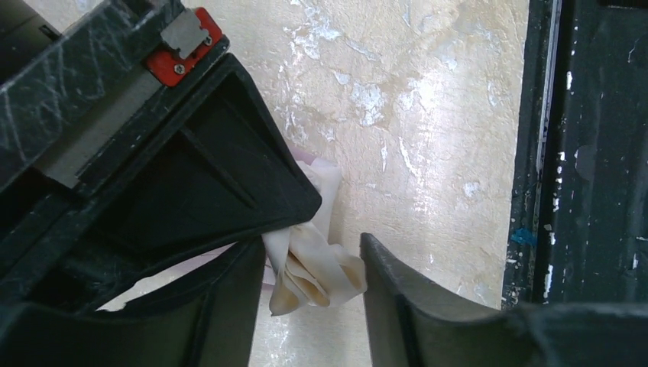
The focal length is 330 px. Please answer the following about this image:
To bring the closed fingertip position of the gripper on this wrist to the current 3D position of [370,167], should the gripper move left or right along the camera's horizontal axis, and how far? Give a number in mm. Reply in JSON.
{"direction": "right", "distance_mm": 31}

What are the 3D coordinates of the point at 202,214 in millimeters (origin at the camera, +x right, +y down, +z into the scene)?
(-41, 10, 108)

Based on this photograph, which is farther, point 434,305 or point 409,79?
point 409,79

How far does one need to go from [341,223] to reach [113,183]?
0.410 ft

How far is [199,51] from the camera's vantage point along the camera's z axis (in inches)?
3.05

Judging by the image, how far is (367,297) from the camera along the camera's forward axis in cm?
12.0

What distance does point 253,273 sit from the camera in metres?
0.12

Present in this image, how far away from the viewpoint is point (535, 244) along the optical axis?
0.19 meters

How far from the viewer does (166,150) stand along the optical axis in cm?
9.4

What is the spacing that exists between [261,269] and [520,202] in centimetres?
14.9

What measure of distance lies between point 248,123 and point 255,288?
62mm

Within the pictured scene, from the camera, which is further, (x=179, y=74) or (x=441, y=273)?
(x=441, y=273)

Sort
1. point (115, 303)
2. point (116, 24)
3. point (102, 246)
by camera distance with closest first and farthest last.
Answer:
point (116, 24), point (102, 246), point (115, 303)

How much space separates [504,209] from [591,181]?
0.05 metres

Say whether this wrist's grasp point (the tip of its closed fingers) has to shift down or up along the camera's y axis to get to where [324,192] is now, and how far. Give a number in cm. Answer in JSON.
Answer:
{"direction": "up", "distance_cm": 2.1}

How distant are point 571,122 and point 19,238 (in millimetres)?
237

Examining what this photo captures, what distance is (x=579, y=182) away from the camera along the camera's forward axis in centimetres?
18.4

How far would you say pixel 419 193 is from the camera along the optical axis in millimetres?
185

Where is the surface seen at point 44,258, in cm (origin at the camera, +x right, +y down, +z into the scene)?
(-6.0, 1.5, 6.9)

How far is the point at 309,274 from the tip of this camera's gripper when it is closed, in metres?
0.02

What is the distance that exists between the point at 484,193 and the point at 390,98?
0.249ft

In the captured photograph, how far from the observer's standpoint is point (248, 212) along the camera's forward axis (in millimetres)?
122

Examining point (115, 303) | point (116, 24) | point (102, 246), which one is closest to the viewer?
point (116, 24)

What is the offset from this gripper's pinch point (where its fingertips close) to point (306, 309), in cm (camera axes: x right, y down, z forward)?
(-0.5, 4.4, 3.4)

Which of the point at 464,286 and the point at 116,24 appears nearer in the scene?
the point at 116,24

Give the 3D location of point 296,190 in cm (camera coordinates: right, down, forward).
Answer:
(-1.3, 0.2, 13.7)

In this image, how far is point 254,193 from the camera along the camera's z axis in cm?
12.1
